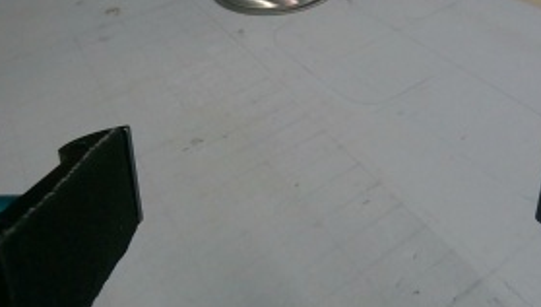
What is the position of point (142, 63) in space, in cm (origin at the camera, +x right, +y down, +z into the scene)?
(-11.5, -8.2, 38.1)

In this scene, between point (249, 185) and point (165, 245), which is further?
point (249, 185)

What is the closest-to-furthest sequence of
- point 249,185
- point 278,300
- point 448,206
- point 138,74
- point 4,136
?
point 278,300
point 448,206
point 249,185
point 4,136
point 138,74

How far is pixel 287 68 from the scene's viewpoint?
0.35 m

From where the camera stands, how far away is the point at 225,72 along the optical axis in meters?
0.36

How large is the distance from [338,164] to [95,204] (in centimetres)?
21.5

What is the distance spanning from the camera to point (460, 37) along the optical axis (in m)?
0.36

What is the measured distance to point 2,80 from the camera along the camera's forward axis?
387 mm

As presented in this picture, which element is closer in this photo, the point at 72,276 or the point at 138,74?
the point at 72,276

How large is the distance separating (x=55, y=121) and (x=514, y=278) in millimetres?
333

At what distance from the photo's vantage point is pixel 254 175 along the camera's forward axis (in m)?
0.28

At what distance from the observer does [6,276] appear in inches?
2.20

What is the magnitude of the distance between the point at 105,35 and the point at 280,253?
0.994 ft

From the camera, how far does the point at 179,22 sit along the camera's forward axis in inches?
16.74

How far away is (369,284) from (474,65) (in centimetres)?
21.2

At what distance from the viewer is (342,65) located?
0.35 meters

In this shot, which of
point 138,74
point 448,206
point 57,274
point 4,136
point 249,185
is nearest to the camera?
point 57,274

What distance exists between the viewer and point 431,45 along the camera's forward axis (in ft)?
1.16

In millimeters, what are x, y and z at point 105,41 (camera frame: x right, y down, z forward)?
(-161, -110, 414)

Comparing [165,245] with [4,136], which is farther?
[4,136]

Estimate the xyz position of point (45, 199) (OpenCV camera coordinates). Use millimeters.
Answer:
(-33, 7, 64)

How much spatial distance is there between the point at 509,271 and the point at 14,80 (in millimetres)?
412

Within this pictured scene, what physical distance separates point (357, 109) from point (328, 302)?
0.15 m
